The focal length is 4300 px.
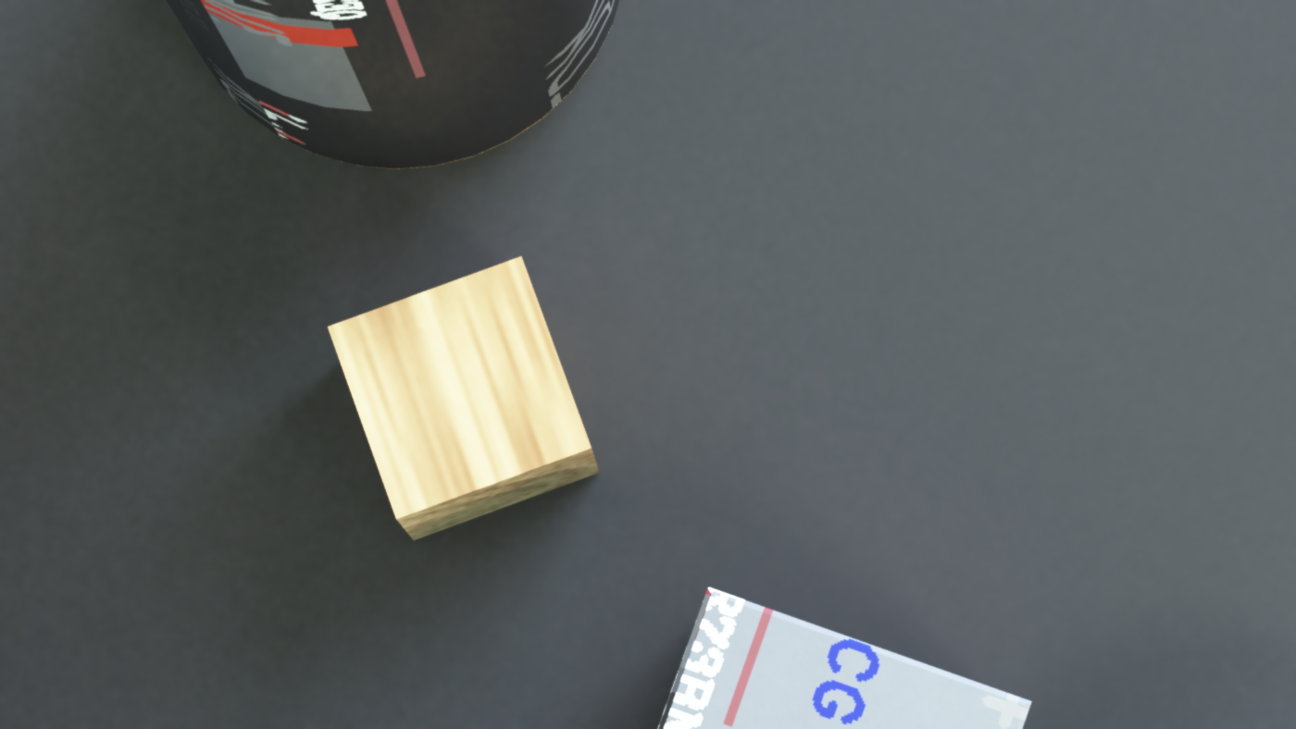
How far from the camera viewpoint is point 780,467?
615 millimetres

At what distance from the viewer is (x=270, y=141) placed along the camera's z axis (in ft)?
2.048

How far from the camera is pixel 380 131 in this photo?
0.591 meters

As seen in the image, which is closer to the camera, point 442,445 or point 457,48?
point 457,48

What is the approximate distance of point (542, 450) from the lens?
1.929ft

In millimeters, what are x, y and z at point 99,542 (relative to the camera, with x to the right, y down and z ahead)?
(-79, 26, 616)

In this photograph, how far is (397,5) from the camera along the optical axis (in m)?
0.520

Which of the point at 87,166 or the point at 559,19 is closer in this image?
the point at 559,19

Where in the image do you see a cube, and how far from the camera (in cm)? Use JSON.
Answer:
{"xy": [463, 399], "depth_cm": 58.9}

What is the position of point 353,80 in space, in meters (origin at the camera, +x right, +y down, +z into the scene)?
(-0.038, -0.037, 0.558)

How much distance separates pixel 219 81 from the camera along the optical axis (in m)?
0.614

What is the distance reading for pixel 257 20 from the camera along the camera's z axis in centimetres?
53.0

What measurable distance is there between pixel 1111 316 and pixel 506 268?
0.090 meters

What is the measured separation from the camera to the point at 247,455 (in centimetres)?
61.8

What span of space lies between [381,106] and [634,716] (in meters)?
0.098

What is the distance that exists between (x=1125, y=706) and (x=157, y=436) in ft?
0.471

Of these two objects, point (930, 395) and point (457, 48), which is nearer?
point (457, 48)

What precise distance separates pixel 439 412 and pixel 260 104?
0.050 meters
